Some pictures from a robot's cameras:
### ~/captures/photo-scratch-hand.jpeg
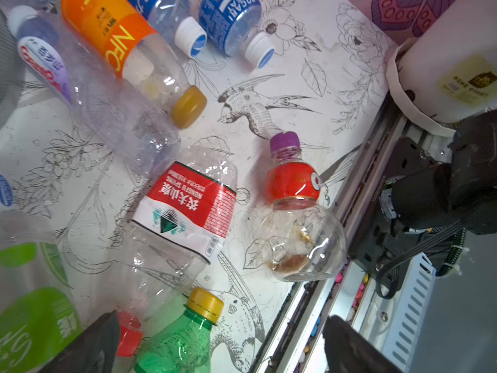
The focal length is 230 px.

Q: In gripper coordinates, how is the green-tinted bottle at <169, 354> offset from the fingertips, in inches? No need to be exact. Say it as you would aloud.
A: left by two inches, then down by three inches, then forward by two inches
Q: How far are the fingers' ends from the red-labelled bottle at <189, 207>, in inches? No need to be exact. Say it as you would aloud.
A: five inches
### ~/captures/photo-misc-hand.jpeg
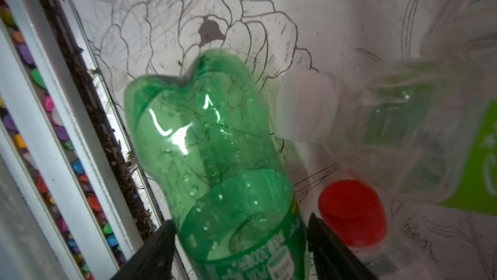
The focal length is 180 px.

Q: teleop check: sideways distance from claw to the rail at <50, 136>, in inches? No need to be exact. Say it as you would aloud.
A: left by five inches
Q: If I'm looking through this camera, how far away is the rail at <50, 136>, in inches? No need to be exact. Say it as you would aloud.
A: five inches
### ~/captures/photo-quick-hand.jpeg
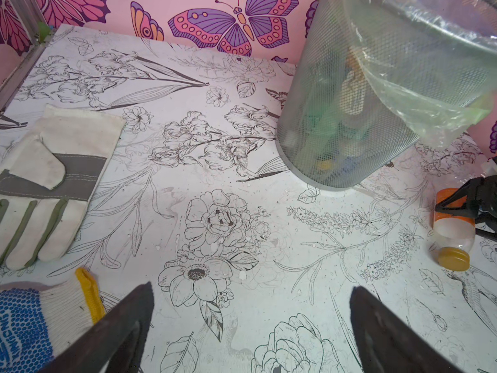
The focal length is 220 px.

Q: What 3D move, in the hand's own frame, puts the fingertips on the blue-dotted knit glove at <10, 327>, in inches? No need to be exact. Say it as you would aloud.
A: left by ten inches, then down by six inches, then forward by three inches
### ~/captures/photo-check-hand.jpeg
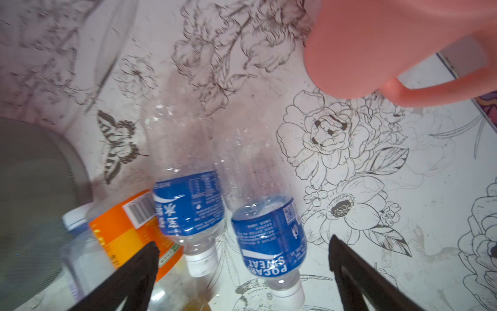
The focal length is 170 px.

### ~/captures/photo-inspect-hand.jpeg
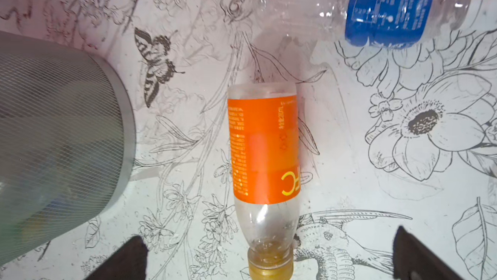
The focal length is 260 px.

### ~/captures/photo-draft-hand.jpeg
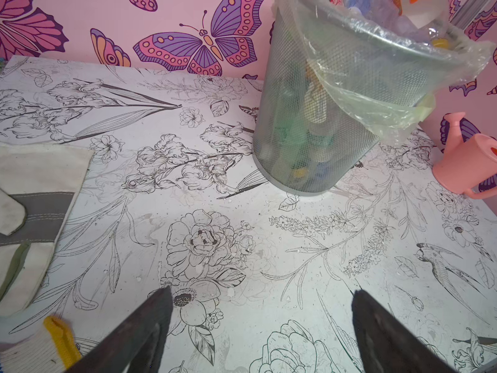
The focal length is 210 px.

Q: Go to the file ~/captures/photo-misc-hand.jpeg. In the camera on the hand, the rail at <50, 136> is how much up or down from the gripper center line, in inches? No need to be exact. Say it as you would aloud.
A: up by one inch
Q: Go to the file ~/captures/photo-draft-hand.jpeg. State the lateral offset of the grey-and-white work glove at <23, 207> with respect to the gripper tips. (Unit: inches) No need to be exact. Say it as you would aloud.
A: left by thirteen inches
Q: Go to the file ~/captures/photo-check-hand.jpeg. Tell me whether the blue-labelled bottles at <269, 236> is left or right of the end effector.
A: right
